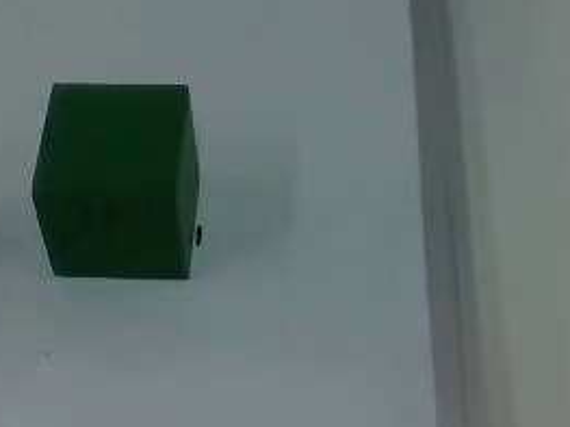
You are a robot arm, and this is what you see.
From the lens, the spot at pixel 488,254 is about 47.0 cm away.
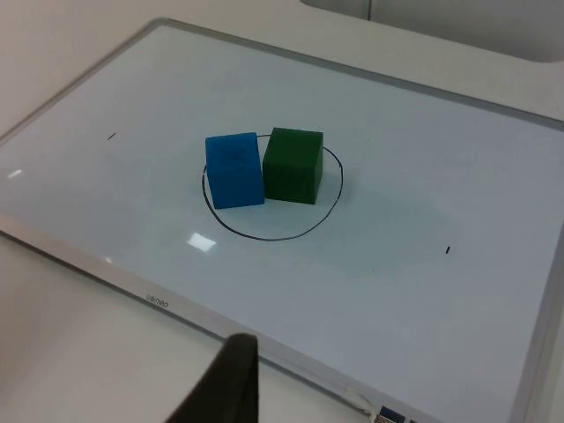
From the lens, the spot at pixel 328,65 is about 67.3 cm away.
